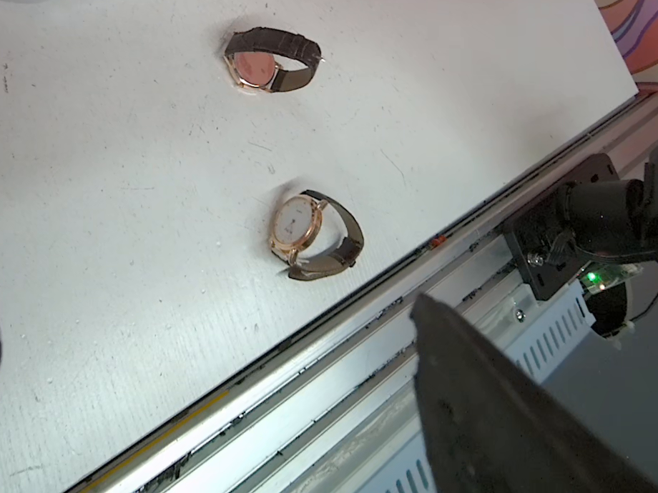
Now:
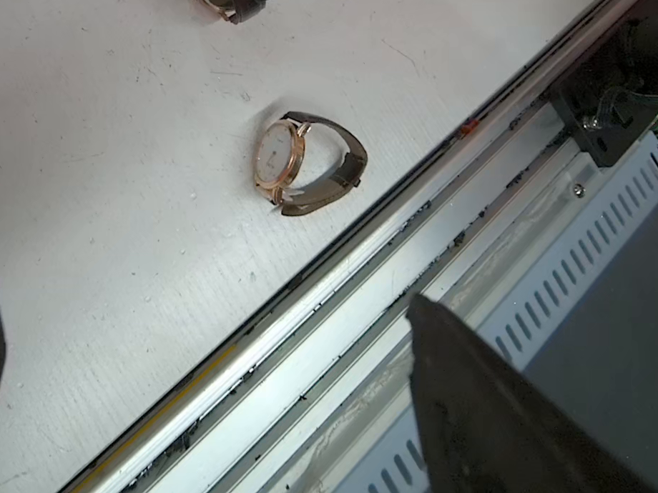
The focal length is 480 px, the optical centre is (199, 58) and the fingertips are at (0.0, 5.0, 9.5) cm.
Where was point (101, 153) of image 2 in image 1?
[152, 188]
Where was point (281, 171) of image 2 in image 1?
[298, 237]
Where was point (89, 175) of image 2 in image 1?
[139, 204]
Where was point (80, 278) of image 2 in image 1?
[116, 294]
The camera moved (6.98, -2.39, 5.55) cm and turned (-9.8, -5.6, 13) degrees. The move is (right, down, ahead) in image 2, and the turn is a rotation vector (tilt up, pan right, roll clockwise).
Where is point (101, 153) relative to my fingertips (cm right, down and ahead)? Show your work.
Same point in image 1: (152, 188)
Lens distortion: small
Corrected for the turn = (152, 188) rotated by (9.8, 5.6, -13) degrees = (220, 105)
Parallax in x = 220 - 101 = 119 px
Pixels from centre = 220 - 199 = 21 px
Depth = (focal length · move right - pixels from centre · move ahead) / parallax = (480 · 6.98 - 21 · 5.55) / 119 = (3350.4 - 116.55) / 119 = 3233.85 / 119 = 27.2 cm
Right of the camera ≈ -5.5 cm
Down from the camera ≈ 5.1 cm
From the fingertips = (right, down, depth) - fingertips = (-5.5, 5.1, 27.2) - (0.0, 5.0, 9.5) = (-5.5, 0.1, 17.7) cm
Between the fingers? no
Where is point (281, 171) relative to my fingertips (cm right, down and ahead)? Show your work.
Same point in image 1: (298, 237)
Lens distortion: small
Corrected for the turn = (298, 237) rotated by (9.8, 5.6, -13) degrees = (371, 121)
Parallax in x = 371 - 281 = 90 px
Pixels from centre = 371 - 199 = 172 px
Depth = (focal length · move right - pixels from centre · move ahead) / parallax = (480 · 6.98 - 172 · 5.55) / 90 = (3350.4 - 954.6) / 90 = 2395.8 / 90 = 26.6 cm
Right of the camera ≈ 4.5 cm
Down from the camera ≈ 5.9 cm
From the fingertips = (right, down, depth) - fingertips = (4.5, 5.9, 26.6) - (0.0, 5.0, 9.5) = (4.5, 0.9, 17.1) cm
Between the fingers? no
